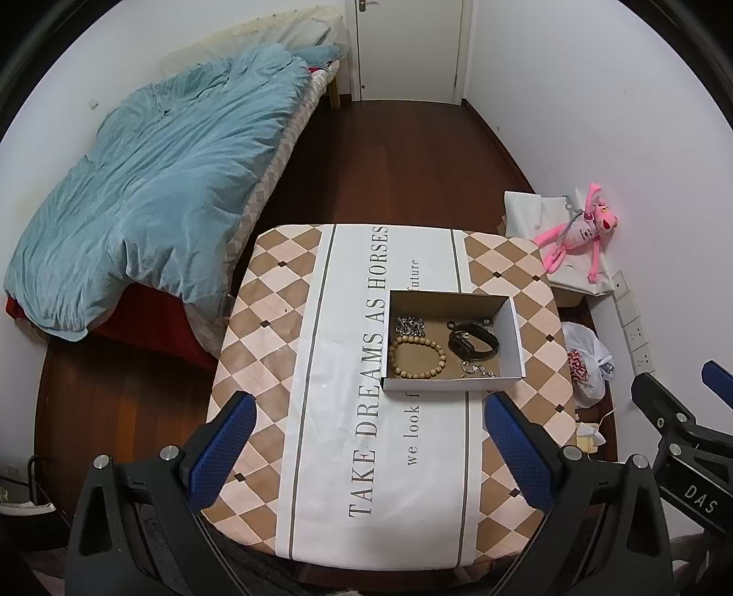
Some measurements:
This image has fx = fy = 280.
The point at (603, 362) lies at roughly 61.4 cm from the camera.
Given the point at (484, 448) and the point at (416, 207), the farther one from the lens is the point at (416, 207).
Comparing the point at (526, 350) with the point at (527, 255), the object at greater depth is the point at (527, 255).
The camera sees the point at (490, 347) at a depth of 39.2 cm.
